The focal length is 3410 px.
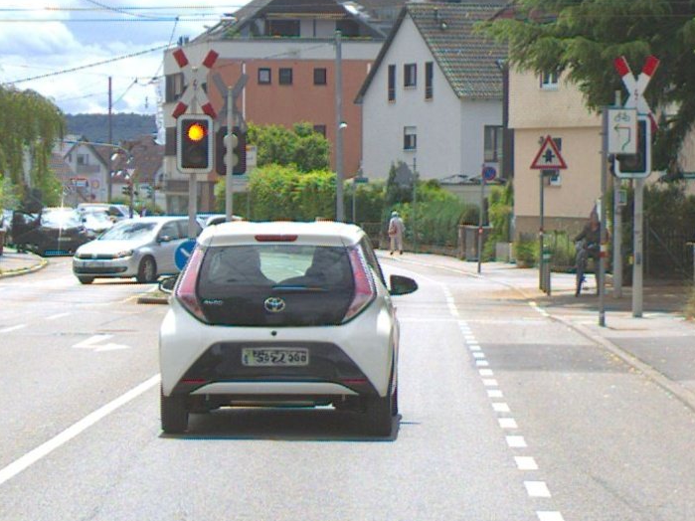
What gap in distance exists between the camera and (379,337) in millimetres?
22858

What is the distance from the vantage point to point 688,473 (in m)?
20.8

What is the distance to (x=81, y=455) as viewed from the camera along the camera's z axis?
838 inches

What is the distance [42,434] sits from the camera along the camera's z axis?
76.5ft

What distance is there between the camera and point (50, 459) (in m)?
20.6

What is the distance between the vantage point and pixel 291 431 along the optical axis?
23875 mm

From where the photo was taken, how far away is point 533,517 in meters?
17.5

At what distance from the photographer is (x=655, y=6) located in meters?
66.1

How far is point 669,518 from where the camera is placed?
1760cm

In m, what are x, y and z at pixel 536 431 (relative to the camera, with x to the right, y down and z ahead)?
(1.34, 1.21, 24.35)
